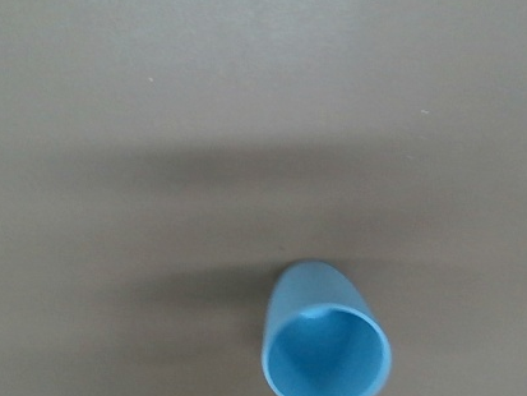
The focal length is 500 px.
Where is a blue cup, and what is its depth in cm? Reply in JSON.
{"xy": [327, 350], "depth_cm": 38.7}
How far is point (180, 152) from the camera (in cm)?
35.1
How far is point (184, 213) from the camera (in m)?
0.369
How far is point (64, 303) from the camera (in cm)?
39.5
